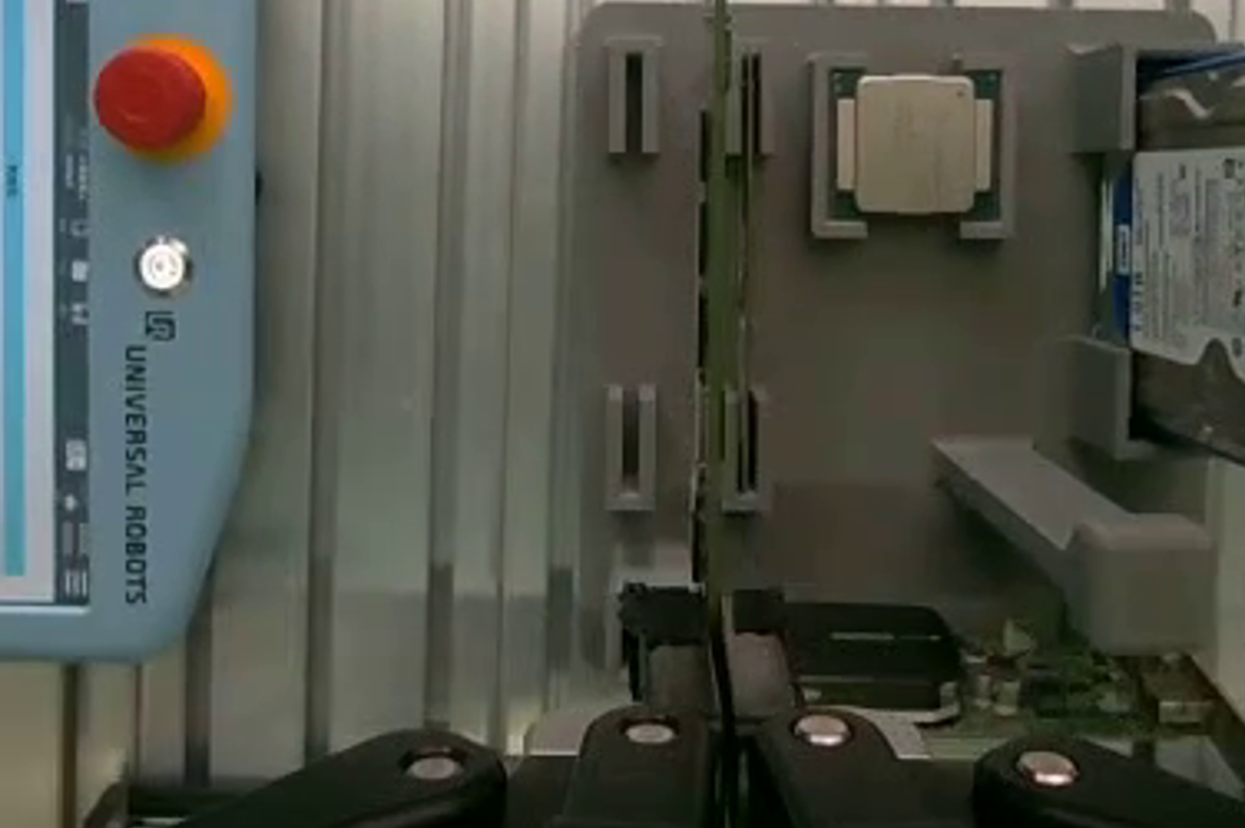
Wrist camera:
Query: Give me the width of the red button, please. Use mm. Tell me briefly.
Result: roughly 29 mm
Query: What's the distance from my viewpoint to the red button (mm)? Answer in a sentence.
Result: It's about 367 mm away.
